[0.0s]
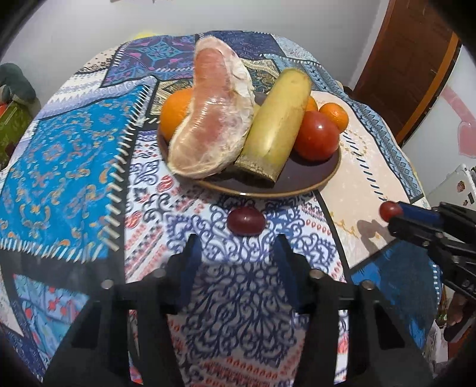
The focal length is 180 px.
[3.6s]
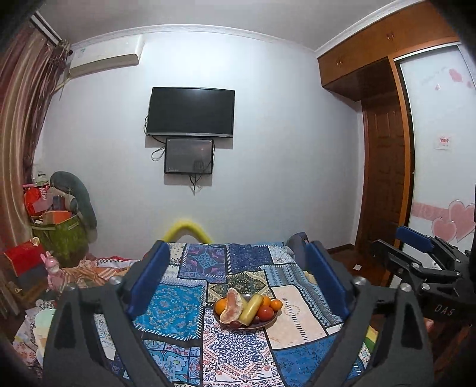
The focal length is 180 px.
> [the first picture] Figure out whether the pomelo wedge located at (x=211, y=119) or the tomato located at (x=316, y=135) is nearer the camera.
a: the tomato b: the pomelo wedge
b
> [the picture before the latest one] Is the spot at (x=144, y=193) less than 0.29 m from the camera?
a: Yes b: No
a
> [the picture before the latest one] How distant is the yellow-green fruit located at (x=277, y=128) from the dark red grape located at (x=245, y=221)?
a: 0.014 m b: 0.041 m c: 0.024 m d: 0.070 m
d
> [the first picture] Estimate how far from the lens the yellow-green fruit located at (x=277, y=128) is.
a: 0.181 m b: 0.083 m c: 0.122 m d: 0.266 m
c
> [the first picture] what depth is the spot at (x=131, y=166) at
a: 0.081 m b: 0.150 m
b
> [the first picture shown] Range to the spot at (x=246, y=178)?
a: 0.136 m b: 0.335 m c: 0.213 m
a
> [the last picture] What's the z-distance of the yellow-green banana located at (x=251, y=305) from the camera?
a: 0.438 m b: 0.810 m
a
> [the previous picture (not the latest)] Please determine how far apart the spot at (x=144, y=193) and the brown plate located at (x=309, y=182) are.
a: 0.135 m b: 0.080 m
a
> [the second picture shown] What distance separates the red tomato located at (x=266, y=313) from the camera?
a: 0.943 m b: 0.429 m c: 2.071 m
b
